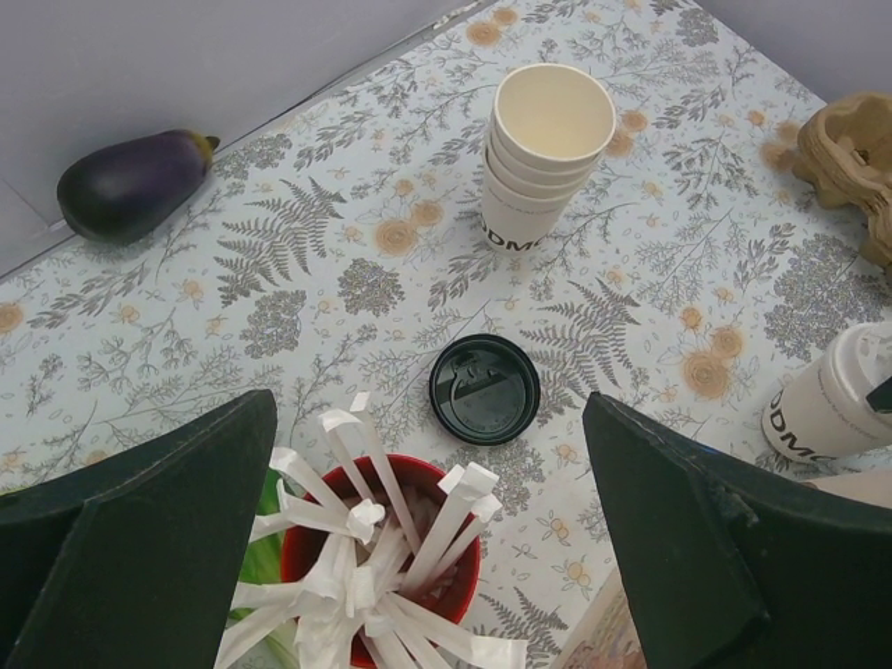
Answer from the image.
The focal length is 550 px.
| the black lid at pixel <484, 379>_width | 9.2 centimeters |
| the black lid at pixel <484, 379> observed depth | 46.1 centimeters |
